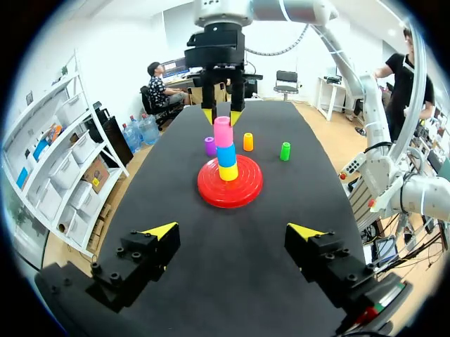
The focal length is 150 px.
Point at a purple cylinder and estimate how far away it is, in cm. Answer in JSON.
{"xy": [209, 145], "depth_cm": 46.4}
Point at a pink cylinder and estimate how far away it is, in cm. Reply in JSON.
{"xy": [222, 128], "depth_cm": 27.4}
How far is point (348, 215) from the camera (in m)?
0.276
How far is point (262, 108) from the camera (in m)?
0.753
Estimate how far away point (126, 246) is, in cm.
6.0
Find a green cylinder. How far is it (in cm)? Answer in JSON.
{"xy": [285, 154], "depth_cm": 42.1}
